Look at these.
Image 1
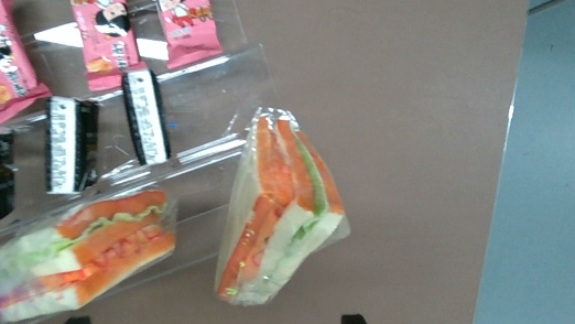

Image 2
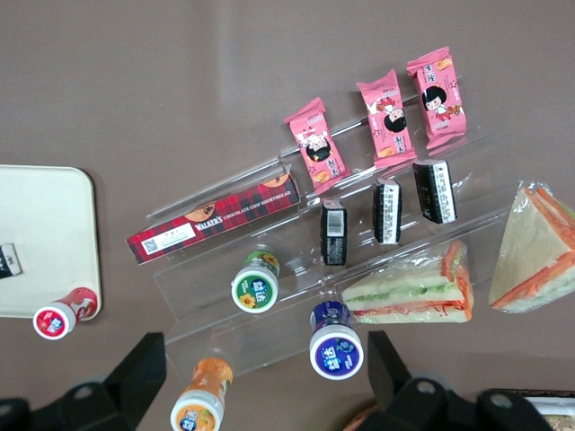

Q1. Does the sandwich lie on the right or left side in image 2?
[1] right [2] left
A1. [1] right

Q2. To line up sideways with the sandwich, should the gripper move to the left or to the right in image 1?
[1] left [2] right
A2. [1] left

